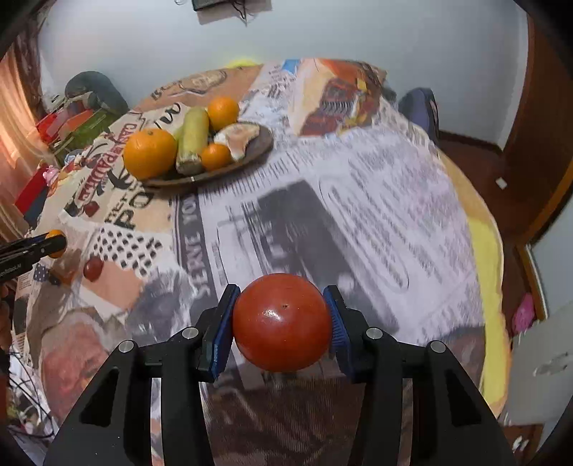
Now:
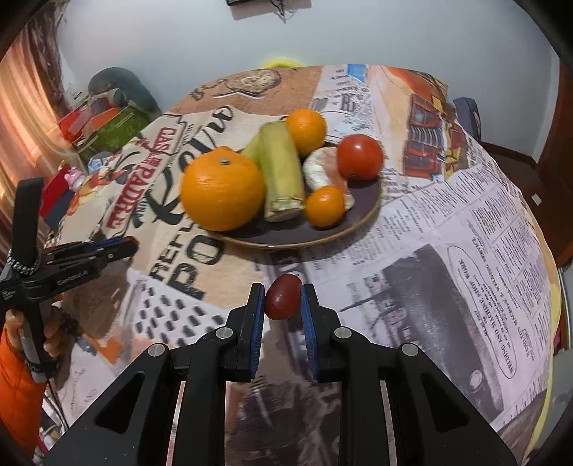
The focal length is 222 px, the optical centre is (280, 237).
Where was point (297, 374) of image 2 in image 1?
[180, 265]
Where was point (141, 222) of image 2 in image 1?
[103, 191]
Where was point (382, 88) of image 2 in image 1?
[307, 76]
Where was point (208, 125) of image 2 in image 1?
[160, 119]
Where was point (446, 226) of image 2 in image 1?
[323, 166]
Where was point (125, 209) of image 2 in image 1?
[92, 186]
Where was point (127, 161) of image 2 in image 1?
[97, 151]
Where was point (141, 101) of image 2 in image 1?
[113, 103]
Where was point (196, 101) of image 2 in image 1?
[155, 100]
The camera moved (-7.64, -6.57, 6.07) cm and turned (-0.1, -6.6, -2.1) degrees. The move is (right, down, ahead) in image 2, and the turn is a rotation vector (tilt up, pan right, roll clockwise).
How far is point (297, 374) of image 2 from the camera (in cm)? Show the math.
Same point in image 1: (180, 265)
Lens distortion: too large to triangulate
Estimated depth ≈ 12.1 cm
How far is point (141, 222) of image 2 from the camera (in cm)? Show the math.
Same point in image 1: (103, 191)
Lens distortion: too large to triangulate
Estimated depth ≈ 24.2 cm
